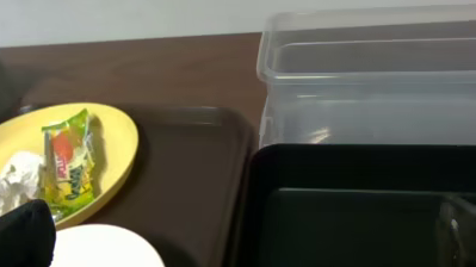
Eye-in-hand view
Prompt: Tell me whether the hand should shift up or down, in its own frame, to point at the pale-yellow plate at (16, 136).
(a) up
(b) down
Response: b

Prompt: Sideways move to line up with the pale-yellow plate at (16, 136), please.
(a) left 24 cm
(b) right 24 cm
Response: a

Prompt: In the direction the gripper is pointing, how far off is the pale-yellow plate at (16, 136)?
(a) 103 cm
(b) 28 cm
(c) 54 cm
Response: b

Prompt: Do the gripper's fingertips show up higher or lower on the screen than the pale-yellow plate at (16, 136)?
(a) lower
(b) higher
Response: a

